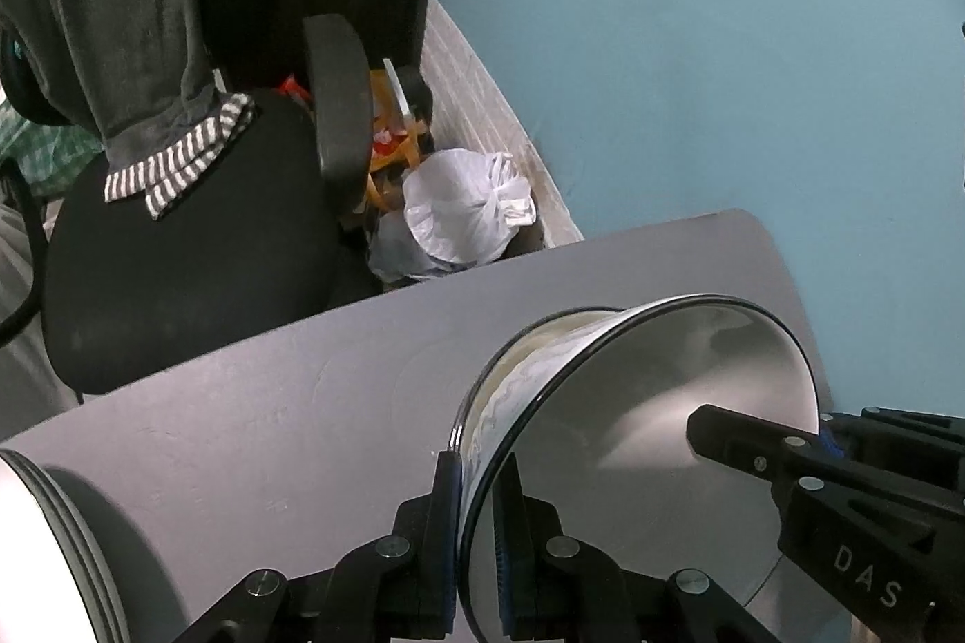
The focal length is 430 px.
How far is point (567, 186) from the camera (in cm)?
56.4
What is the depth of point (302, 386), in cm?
20.2
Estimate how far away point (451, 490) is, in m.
0.105
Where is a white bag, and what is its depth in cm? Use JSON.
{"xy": [469, 202], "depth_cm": 60.9}
